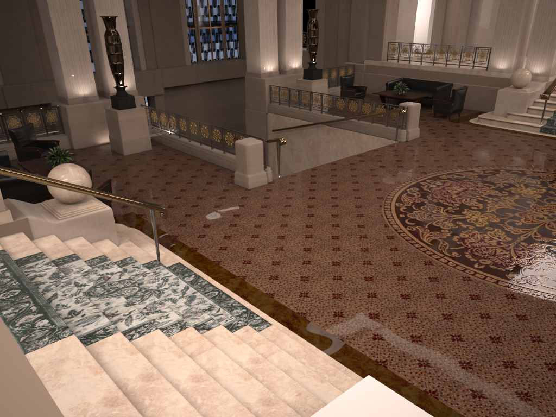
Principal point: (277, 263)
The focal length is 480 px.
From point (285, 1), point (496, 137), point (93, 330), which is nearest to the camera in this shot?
point (93, 330)

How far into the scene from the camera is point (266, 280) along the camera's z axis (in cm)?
586

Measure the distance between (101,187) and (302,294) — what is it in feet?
13.0

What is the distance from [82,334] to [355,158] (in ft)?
26.0

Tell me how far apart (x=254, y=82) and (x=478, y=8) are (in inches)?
422

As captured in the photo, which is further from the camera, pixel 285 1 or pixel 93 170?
pixel 285 1

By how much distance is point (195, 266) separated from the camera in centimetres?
621

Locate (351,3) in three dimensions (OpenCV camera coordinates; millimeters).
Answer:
(2578, -9175, 16888)

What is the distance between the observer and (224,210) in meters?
7.87

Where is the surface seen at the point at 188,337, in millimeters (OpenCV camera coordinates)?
(-744, 613, 3958)

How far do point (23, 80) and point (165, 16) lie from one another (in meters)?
5.95

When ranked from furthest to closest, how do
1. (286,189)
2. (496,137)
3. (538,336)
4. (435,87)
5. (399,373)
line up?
(435,87) > (496,137) > (286,189) > (538,336) > (399,373)

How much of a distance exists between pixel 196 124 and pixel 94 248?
56.8 feet

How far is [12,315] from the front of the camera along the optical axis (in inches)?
142

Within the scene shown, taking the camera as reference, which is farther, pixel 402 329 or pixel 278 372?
pixel 402 329

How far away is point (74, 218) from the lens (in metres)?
5.62

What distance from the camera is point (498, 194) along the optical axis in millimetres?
8320

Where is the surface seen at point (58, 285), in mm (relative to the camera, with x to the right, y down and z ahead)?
(-1940, 199, 4237)

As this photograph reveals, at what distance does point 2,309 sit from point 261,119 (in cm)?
1233

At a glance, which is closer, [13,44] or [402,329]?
[402,329]

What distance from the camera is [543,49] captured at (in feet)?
41.6

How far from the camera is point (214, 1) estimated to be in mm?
20428

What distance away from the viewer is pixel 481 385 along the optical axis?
422 cm
